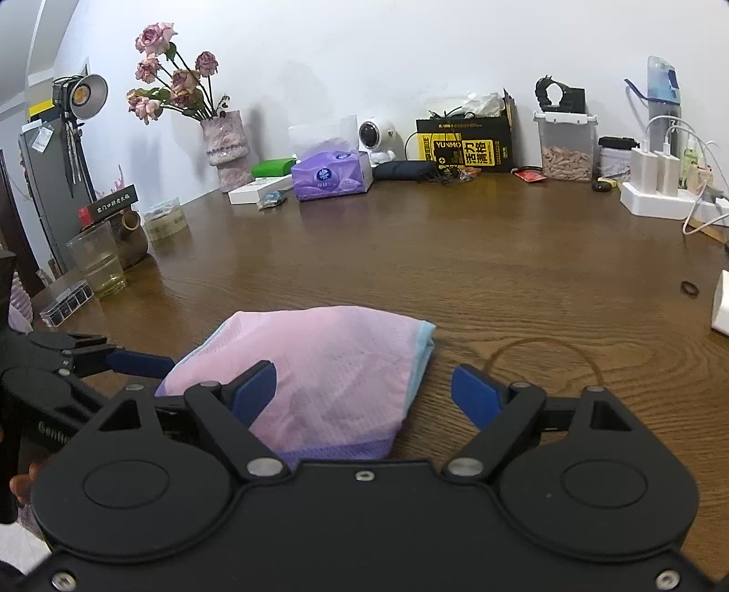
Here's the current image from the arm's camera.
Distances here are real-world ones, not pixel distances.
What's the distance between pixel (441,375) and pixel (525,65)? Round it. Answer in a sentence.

The direct distance between pixel (441,375) and pixel (525,65) works out to 62 cm.

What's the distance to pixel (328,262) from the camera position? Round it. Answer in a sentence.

From the viewpoint of this photo, pixel (328,262) is 36 cm away.

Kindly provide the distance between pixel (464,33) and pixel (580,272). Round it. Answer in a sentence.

The distance of pixel (464,33) from pixel (580,272) is about 56 cm.

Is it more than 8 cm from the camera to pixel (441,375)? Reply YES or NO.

YES

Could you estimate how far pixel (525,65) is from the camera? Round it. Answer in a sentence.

Seen from the camera, pixel (525,65) lies at a depth of 50 cm.

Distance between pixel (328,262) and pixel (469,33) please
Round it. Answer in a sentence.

The distance separating pixel (328,262) and pixel (469,33) is roughly 56 cm.

